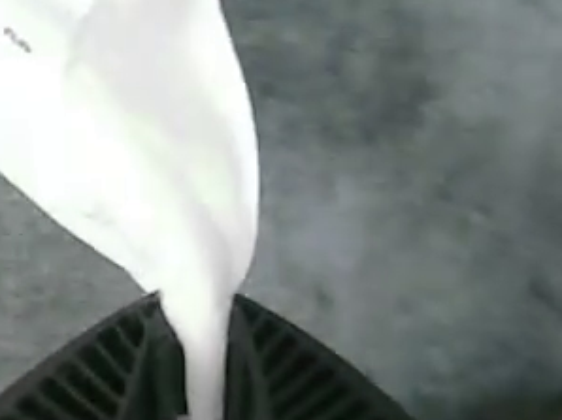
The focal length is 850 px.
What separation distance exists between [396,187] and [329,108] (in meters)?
0.032

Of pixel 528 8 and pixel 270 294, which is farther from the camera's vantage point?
pixel 270 294

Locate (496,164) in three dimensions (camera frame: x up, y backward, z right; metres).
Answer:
(0.013, -0.243, 0.061)

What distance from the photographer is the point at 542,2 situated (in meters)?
0.224

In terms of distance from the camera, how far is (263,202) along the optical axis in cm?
23.9

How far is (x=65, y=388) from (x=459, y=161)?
0.161 meters

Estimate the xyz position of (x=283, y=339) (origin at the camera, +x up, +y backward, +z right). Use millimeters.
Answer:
(-18, -120, 0)

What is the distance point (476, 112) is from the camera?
0.773 ft

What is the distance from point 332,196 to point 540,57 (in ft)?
0.223

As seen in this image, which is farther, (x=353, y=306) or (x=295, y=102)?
(x=353, y=306)

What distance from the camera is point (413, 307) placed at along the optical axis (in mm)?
260

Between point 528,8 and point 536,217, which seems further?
point 536,217

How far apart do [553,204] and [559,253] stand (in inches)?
0.66

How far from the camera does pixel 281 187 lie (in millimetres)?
238

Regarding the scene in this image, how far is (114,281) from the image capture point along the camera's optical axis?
24.4 cm

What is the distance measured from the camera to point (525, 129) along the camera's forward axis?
240mm

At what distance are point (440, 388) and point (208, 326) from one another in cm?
16.5

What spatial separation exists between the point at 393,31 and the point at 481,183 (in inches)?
2.12

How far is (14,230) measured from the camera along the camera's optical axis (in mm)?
234

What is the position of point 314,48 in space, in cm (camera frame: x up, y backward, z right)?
(4.3, -22.2, 0.9)

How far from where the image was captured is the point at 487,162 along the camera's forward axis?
0.797ft
